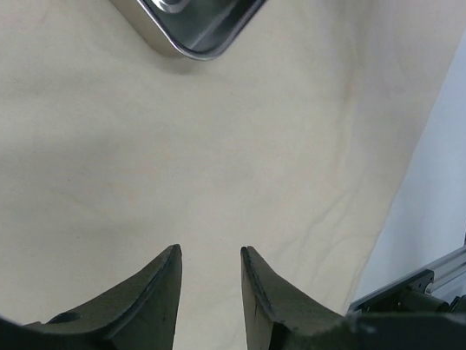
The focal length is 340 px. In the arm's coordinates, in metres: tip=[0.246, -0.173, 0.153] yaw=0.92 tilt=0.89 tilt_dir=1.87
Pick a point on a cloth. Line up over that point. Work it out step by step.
Cloth: at (101, 151)
Where the gripper would land: (116, 205)
Error right in the picture ≈ -0.009 m
Error up in the picture ≈ 0.041 m
Picture right, in the arm's axes = (cos(yaw), sin(yaw)) = (cos(0.92), sin(0.92)) = (0.606, 0.796)
Picture up, in the arm's axes = (-sin(yaw), cos(yaw)) = (-0.796, 0.606)
Move = error right · picture right + error up · picture up = -0.009 · (0.606, 0.796) + 0.041 · (-0.796, 0.606) = (-0.038, 0.018) m
Goal = tip + move = (0.246, -0.173) + (-0.038, 0.018) = (0.208, -0.155) m
Length of the move = √((-0.038)² + 0.018²) = 0.042 m
Already lined up (within 0.02 m)? 0.042 ≥ 0.02, so no
